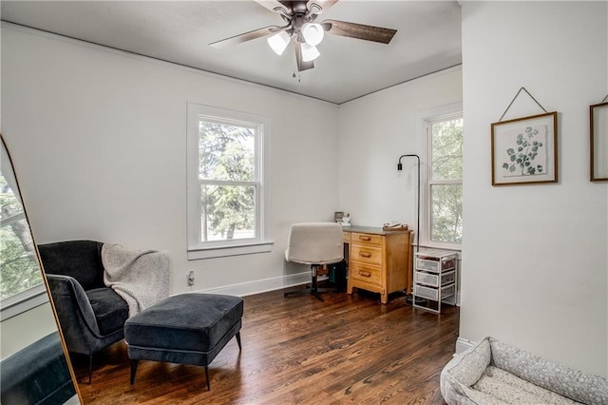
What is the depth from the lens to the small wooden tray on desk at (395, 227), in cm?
380.6
